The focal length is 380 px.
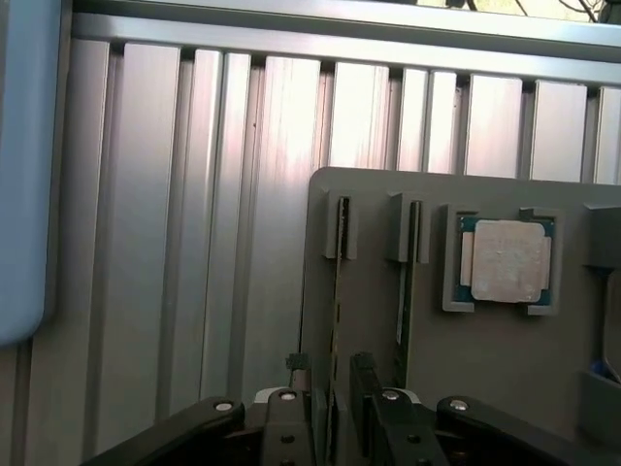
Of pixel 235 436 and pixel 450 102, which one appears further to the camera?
pixel 450 102

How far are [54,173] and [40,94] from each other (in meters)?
0.04

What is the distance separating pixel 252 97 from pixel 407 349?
0.16m

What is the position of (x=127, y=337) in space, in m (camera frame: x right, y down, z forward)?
(-0.102, 0.056, 0.212)

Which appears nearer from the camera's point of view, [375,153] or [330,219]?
[330,219]

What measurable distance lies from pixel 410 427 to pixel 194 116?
192 mm

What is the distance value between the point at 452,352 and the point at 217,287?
0.14 metres

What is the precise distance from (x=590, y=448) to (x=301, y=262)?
19.7cm

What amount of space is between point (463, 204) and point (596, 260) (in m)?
0.08

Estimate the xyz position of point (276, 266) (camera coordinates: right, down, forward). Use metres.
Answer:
(-0.019, 0.016, 0.216)

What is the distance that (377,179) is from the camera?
0.703ft

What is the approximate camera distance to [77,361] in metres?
0.21

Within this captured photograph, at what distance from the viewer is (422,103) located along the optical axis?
221 mm

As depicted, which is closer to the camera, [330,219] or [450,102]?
[330,219]

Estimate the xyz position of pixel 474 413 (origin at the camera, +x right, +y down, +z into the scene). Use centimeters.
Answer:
(4.1, 4.3, 9.3)

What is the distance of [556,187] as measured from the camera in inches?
8.60

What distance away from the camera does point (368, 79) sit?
219mm

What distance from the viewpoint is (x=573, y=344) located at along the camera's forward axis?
0.22 metres

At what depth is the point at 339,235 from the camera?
0.19 m

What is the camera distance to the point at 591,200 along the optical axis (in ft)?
0.72

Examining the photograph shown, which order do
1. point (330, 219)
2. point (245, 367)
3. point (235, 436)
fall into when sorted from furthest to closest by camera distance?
point (245, 367) → point (330, 219) → point (235, 436)

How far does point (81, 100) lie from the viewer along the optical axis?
0.21m

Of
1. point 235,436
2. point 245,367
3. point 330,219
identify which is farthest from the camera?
point 245,367
